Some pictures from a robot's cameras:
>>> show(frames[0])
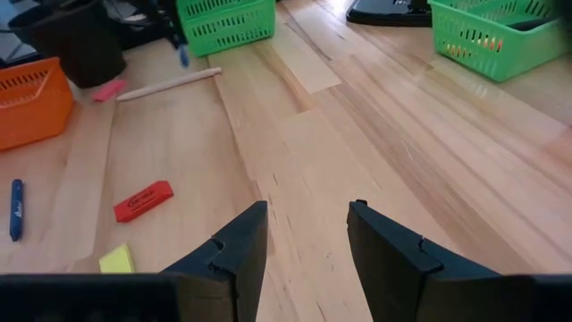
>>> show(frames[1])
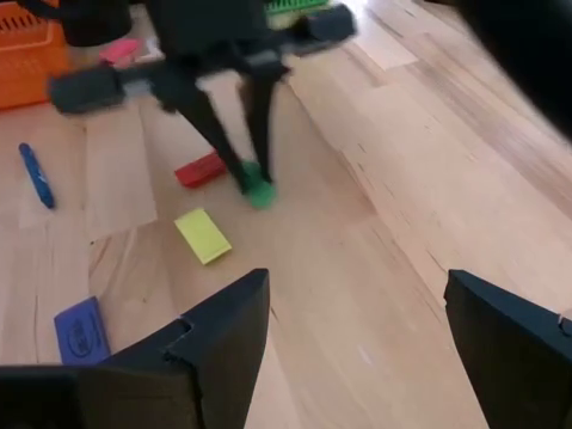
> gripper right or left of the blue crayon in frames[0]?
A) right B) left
A
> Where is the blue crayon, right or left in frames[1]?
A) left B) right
A
